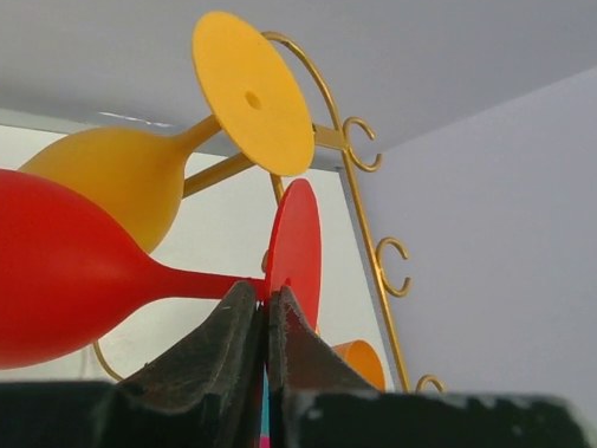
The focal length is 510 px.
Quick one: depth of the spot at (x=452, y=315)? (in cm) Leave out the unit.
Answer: 90.8
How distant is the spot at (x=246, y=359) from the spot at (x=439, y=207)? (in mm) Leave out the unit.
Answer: 870
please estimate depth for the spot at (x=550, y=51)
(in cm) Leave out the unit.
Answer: 69.4
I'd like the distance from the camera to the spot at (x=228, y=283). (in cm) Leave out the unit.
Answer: 15.1
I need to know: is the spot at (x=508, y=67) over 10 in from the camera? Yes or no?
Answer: yes
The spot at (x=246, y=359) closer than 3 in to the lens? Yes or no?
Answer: no
